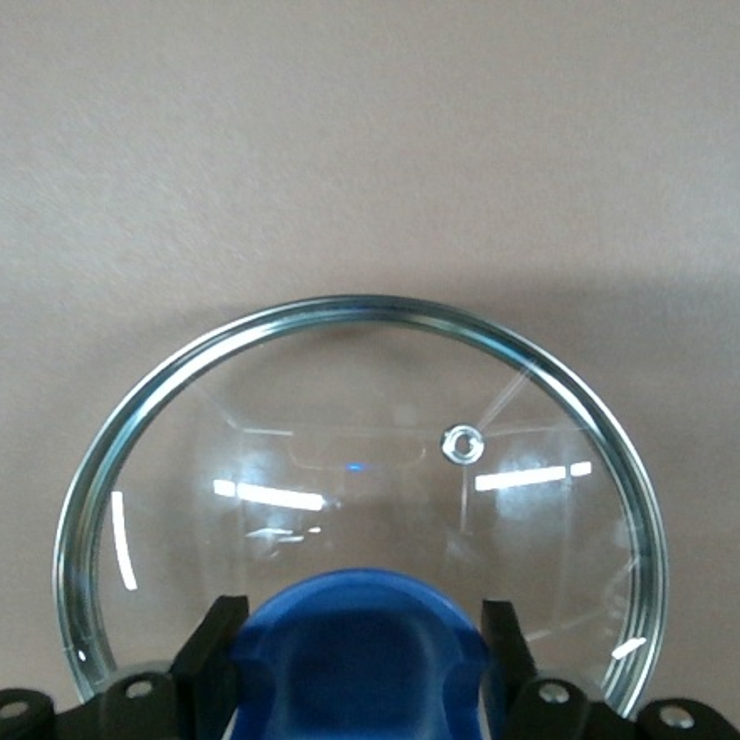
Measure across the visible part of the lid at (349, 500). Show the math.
Real size ~ 16.3 cm
Opposite edges: (70, 491), (657, 510)
Size in pixels = sqrt((657 - 70)**2 + (510 - 491)**2) = 587 px
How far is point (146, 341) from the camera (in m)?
0.223
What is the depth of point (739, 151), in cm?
22.4
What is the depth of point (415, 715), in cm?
14.2
